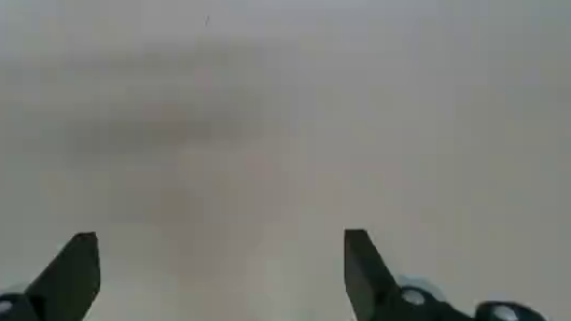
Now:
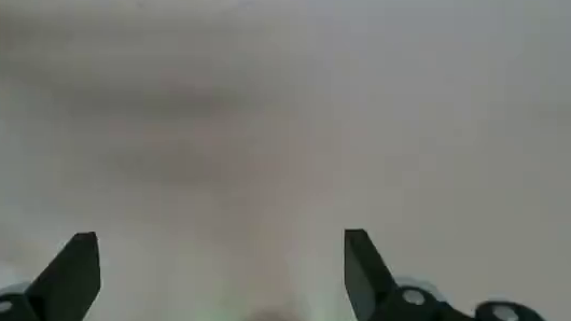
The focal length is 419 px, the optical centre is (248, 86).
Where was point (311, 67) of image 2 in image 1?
[242, 95]
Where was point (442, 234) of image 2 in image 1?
[391, 246]
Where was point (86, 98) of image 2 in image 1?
[24, 148]
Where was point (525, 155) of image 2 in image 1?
[458, 159]
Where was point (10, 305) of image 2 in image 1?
on the gripper
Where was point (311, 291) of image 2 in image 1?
[272, 318]
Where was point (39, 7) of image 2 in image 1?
out of view
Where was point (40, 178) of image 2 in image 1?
out of view
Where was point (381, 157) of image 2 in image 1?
[322, 176]
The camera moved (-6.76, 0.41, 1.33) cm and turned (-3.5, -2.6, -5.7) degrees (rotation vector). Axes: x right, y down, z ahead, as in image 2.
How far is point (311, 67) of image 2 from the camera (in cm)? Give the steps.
In image 1: (242, 95)
Lens distortion: small
With the camera's turn undone = (242, 95) rotated by (3.5, 2.6, 5.7) degrees = (261, 70)
Parallax in x = 261 − 311 = -50 px
Pixels from centre = 261 − 248 = 13 px
Depth = (focal length × move right − pixels from centre × move ahead) / parallax = (419 × (-6.76) − 13 × 1.33) / (-50) = (-2832.44 − 17.29) / (-50) = -2849.73 / (-50) = 57.0 cm
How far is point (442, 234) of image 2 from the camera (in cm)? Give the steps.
In image 1: (391, 246)
Lens distortion: small
With the camera's turn undone = (391, 246) rotated by (3.5, 2.6, 5.7) degrees = (394, 234)
Parallax in x = 394 − 442 = -48 px
Pixels from centre = 394 − 248 = 146 px
Depth = (focal length × move right − pixels from centre × move ahead) / parallax = (419 × (-6.76) − 146 × 1.33) / (-48) = (-2832.44 − 194.18) / (-48) = -3026.62 / (-48) = 63.1 cm
